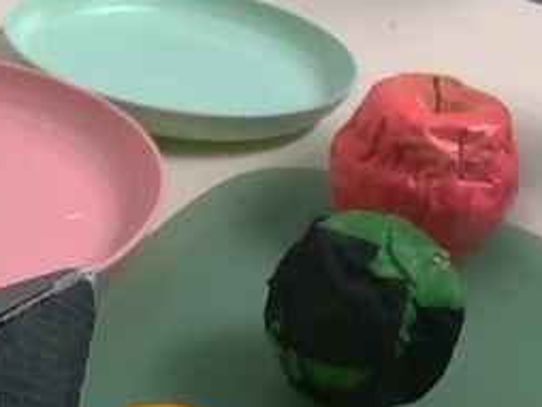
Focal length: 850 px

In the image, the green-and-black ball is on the right.
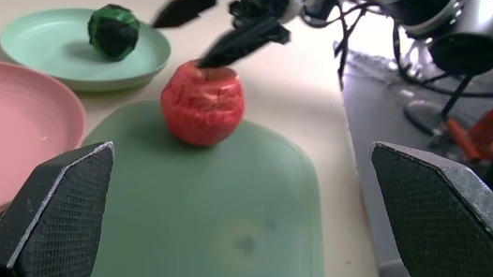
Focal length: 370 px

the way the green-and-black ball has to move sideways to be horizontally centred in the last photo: right.
